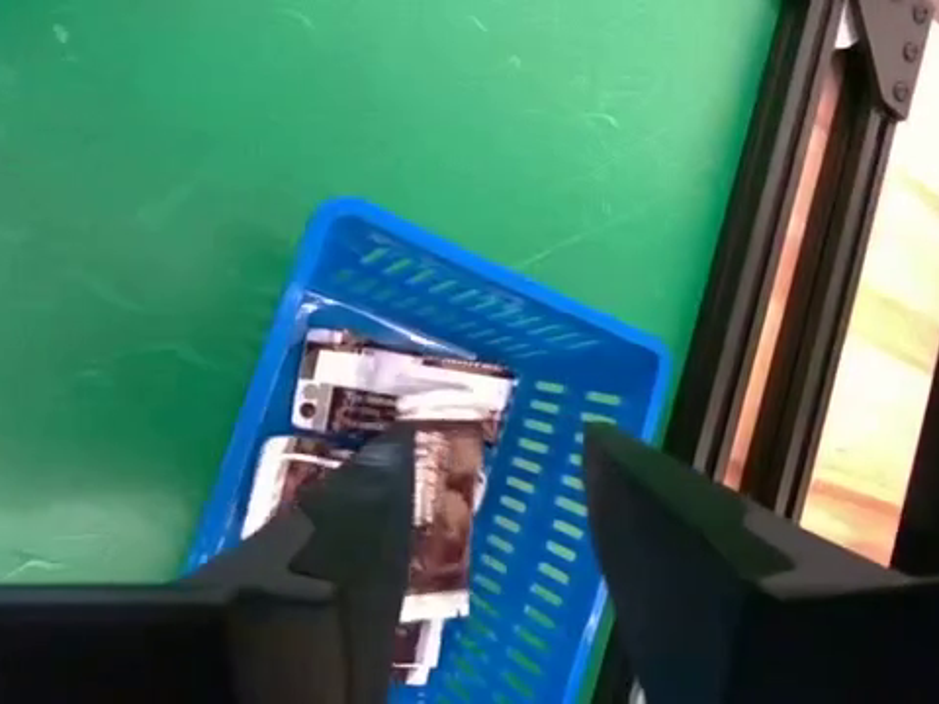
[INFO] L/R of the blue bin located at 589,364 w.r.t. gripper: Right
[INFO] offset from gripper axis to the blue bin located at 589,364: Right: 0.032 meters, then down: 0.021 meters
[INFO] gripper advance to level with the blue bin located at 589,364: 0.096 meters
